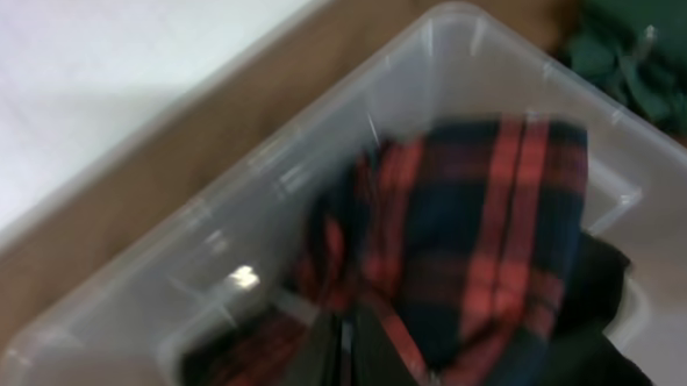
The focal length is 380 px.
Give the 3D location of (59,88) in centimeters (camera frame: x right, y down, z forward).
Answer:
(-26.7, -9.8, 34.8)

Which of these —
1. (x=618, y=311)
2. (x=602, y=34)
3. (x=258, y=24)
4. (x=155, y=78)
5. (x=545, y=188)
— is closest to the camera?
(x=545, y=188)

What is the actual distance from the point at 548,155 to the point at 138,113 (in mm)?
413

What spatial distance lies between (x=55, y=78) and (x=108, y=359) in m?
0.255

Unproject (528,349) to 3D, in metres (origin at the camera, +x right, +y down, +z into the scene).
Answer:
(0.088, 0.075, 0.180)

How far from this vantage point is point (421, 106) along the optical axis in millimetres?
338

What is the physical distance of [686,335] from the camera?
299mm

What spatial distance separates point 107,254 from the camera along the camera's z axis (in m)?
0.383

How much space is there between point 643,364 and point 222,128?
441 mm

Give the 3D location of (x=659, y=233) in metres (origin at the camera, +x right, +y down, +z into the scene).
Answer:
(0.212, 0.027, 0.253)

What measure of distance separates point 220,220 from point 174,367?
0.158m

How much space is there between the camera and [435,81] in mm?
314

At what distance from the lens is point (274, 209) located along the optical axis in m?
0.302

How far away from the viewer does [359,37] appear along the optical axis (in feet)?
1.448

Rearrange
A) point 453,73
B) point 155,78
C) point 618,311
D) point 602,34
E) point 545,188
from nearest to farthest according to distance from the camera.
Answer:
point 545,188 → point 618,311 → point 453,73 → point 602,34 → point 155,78

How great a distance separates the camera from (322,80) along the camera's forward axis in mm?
426

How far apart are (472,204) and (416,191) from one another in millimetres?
35

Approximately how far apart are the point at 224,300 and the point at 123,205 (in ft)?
0.538

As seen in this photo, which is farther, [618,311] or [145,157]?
[145,157]

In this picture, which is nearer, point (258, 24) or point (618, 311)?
point (618, 311)

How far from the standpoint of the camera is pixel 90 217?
0.400 m

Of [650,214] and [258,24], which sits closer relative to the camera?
[650,214]

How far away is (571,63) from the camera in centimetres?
36.3
